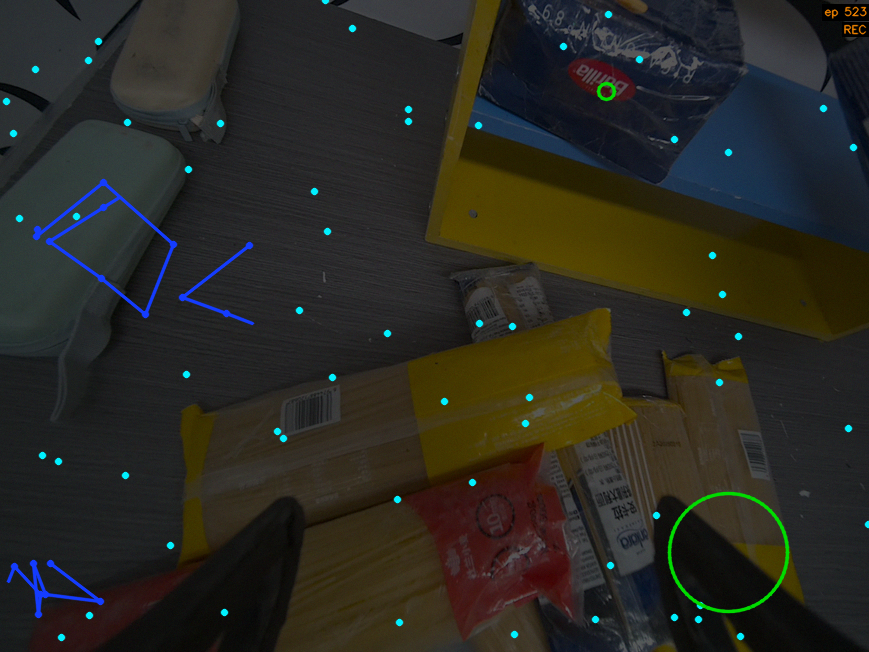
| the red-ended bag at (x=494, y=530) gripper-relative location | Right by 13 millimeters, down by 95 millimeters, forward by 62 millimeters. |
